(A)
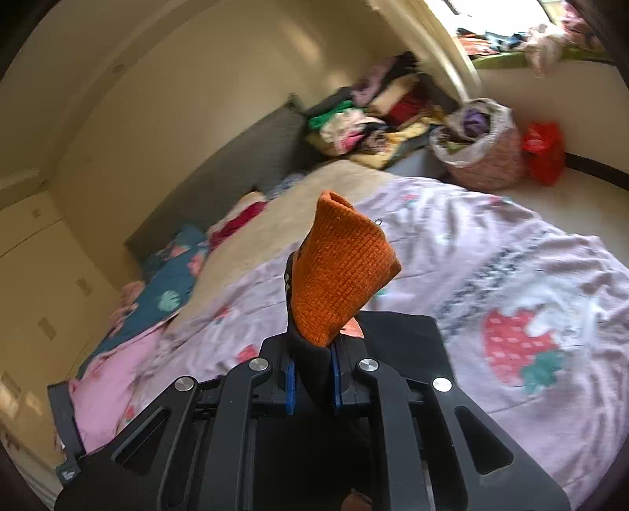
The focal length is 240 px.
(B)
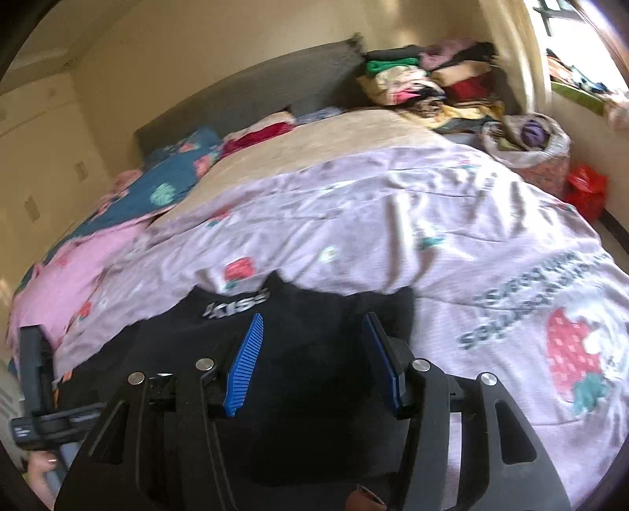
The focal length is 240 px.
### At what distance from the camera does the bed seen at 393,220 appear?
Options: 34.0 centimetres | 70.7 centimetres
34.0 centimetres

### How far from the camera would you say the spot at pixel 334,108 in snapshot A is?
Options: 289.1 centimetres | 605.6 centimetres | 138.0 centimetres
138.0 centimetres

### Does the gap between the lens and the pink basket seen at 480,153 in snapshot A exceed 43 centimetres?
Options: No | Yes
Yes

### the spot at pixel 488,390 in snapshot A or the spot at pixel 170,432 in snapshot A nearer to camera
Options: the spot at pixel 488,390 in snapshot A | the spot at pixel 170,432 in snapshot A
the spot at pixel 170,432 in snapshot A

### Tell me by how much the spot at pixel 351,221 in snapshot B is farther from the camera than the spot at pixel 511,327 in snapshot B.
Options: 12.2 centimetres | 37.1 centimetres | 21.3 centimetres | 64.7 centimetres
21.3 centimetres

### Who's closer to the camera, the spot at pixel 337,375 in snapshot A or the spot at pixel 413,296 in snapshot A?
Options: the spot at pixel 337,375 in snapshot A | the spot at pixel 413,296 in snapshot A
the spot at pixel 337,375 in snapshot A

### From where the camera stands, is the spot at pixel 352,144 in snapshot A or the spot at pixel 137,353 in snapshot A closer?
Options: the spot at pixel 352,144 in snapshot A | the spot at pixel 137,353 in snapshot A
the spot at pixel 137,353 in snapshot A

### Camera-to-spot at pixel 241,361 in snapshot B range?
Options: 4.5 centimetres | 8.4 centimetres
8.4 centimetres

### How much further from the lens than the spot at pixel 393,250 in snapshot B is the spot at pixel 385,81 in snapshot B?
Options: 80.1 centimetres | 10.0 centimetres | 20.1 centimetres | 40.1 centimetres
80.1 centimetres

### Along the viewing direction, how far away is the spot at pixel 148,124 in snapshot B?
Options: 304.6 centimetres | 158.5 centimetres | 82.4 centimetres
158.5 centimetres

